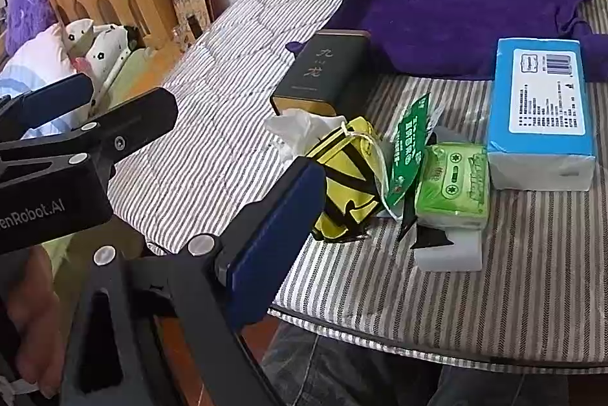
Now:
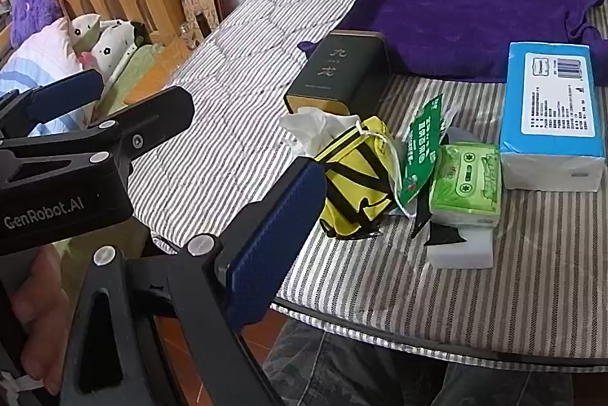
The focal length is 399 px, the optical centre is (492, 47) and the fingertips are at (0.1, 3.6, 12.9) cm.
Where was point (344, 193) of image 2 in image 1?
[330, 195]
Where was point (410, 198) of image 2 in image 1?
[396, 200]
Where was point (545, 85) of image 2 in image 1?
[534, 82]
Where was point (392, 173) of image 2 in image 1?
[379, 174]
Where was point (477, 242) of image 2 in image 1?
[465, 244]
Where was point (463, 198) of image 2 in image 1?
[449, 200]
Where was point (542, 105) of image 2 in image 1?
[530, 103]
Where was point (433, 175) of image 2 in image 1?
[419, 177]
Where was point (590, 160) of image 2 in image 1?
[580, 159]
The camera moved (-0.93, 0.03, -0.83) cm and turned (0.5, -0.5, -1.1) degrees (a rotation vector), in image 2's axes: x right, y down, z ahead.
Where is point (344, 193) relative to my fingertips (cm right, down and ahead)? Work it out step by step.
In image 1: (330, 195)
Lens distortion: too large to triangulate
Depth by eye ≈ 32.1 cm
Right of the camera ≈ -13.2 cm
Down from the camera ≈ 13.0 cm
Offset = (right, down, depth) − fingertips = (-13.2, 13.0, 32.1) − (0.1, 3.6, 12.9) = (-13.3, 9.4, 19.2) cm
Between the fingers? no
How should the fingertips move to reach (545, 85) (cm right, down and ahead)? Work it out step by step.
In image 1: (534, 82)
Lens distortion: small
Corrected for the turn = (534, 82) rotated by (-0.5, 0.5, 1.1) degrees = (537, 86)
Shift in x = 537 − 545 = -8 px, too small to triangulate
Depth by eye ≈ 38.2 cm
Right of the camera = (x − centre x) × depth ÷ focal length = (545 − 492) × 38.2 ÷ 399 = 5.1 cm
Down from the camera = (y − centre y) × depth ÷ focal length = (85 − 47) × 38.2 ÷ 399 = 3.6 cm
Offset = (right, down, depth) − fingertips = (5.1, 3.6, 38.2) − (0.1, 3.6, 12.9) = (5.0, 0.0, 25.3) cm
Between the fingers? no
